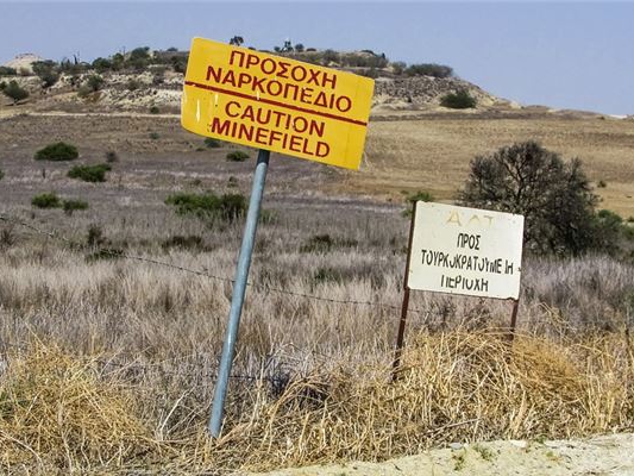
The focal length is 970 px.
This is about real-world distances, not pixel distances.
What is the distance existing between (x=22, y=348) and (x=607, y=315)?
243 inches

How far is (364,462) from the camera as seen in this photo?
5.73 meters

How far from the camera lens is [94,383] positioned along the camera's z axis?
19.3 ft

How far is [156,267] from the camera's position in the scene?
44.0 ft

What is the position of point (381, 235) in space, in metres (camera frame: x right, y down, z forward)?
(1.45, -0.07, 21.89)

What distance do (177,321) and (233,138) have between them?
3738 millimetres

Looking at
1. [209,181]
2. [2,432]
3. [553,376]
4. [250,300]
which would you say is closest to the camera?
[2,432]

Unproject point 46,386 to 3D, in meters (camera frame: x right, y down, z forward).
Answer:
(-1.60, 0.88, 5.77)

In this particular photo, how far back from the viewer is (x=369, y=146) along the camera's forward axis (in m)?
79.1

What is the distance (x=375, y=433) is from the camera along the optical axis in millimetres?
5933

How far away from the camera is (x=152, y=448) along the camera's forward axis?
5.63m

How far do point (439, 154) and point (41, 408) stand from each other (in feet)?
241

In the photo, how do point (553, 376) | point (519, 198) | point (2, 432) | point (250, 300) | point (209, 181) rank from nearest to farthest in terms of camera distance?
point (2, 432)
point (553, 376)
point (250, 300)
point (519, 198)
point (209, 181)

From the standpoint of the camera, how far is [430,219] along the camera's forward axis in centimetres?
683

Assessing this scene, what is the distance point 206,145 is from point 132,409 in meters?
67.7

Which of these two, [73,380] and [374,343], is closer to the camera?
[73,380]

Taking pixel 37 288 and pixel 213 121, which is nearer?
pixel 213 121

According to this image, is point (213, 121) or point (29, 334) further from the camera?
point (29, 334)

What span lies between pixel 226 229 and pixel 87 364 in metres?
16.1

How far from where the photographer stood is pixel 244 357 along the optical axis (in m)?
8.04

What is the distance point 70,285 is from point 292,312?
3005 millimetres

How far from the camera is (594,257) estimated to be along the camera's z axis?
16.9 m

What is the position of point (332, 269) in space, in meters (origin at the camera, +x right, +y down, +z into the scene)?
(0.23, 0.47, 14.49)
